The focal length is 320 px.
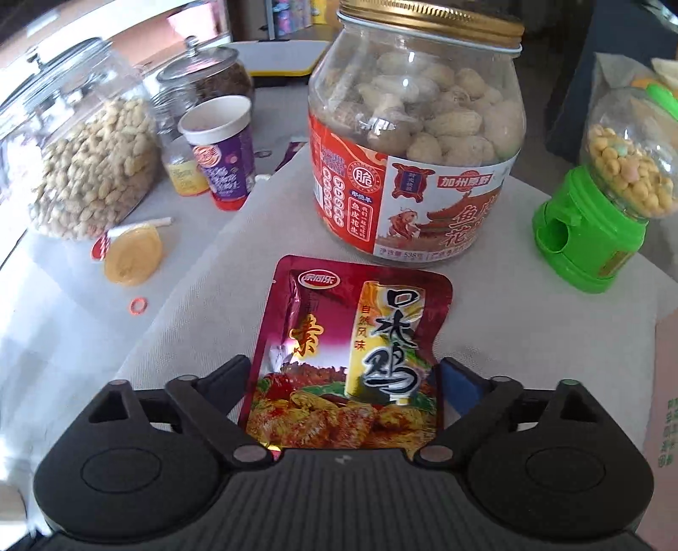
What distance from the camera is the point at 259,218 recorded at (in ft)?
0.649

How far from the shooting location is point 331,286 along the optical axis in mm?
162

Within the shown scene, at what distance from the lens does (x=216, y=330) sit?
157 millimetres

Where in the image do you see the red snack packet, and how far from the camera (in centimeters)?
(352, 352), 14.4 centimeters

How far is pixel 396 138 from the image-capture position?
0.115 meters

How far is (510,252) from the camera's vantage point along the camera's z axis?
18.8 centimetres

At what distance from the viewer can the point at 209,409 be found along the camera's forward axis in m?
0.069

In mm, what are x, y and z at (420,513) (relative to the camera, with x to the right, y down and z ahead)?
(13, 37, 41)

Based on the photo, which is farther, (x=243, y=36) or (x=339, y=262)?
(x=243, y=36)

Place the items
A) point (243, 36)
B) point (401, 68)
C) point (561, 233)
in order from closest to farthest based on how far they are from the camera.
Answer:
point (401, 68) → point (561, 233) → point (243, 36)

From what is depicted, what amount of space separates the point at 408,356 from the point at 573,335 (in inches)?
4.50

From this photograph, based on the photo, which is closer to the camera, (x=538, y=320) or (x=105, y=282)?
(x=538, y=320)

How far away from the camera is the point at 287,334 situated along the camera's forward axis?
0.493 ft

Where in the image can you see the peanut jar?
(418, 140)

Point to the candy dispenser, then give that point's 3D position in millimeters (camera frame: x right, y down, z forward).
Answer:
(593,237), at (158, -31, 152)

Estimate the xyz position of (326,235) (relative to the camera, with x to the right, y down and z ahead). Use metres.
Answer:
(-0.011, -0.031, 0.191)

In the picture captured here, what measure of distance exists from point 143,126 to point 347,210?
36.8 centimetres

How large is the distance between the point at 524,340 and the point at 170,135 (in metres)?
0.421

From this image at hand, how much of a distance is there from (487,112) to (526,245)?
0.383 ft

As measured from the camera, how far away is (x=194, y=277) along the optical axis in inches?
6.83
